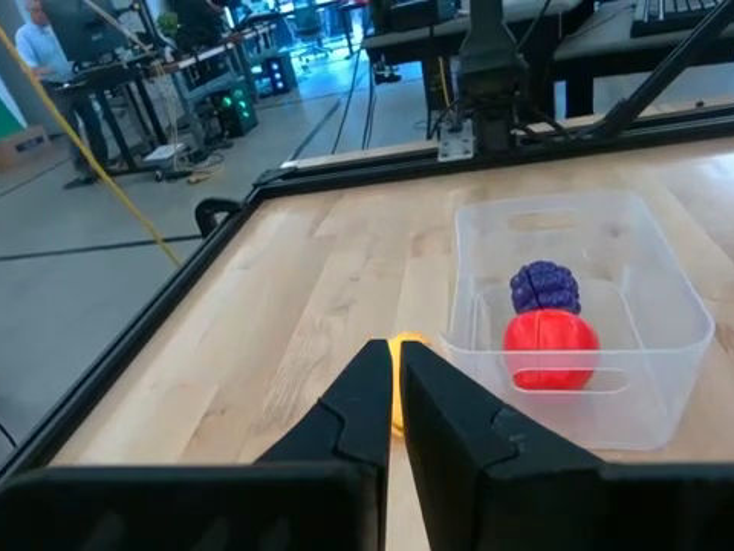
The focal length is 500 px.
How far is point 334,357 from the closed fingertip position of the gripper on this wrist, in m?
0.313

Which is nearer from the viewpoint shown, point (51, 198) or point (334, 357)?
point (334, 357)

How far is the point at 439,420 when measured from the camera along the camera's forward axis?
7.6cm

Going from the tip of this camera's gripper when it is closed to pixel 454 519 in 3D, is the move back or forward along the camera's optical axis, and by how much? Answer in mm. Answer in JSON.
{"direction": "back", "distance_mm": 38}

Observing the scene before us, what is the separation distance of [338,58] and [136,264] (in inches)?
147.86

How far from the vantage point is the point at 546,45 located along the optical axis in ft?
3.182

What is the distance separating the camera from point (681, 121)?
0.673 metres

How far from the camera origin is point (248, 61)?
5.224m

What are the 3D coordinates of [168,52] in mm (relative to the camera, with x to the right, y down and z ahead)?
(-1758, -1972, 4331)

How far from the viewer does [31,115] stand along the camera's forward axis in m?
5.792

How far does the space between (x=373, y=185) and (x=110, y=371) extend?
43.8cm

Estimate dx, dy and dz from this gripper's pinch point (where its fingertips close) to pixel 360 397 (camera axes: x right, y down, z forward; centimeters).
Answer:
(-0.8, -0.1, -3.3)

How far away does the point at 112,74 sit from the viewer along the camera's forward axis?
12.902 feet

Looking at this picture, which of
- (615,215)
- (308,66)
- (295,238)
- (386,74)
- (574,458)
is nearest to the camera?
(574,458)

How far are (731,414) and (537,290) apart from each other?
5.33 inches

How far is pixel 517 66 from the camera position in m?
0.635

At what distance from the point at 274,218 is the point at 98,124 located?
4605 millimetres

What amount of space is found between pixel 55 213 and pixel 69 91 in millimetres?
1004

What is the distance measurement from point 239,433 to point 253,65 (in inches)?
219.56

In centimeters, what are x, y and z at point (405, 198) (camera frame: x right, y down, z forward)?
(5.2, -10.5, 67.8)

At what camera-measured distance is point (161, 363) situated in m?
0.460

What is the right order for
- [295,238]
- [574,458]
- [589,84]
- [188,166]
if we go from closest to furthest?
[574,458]
[295,238]
[589,84]
[188,166]

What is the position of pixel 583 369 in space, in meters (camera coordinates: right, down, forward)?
(0.115, 0.050, 0.266)

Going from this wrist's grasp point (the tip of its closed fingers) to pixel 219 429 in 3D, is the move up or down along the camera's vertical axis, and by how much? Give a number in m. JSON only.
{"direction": "down", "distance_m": 0.096}

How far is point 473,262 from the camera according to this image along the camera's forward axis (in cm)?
45.2

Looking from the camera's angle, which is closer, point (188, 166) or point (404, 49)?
point (404, 49)

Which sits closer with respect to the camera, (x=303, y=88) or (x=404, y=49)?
(x=404, y=49)
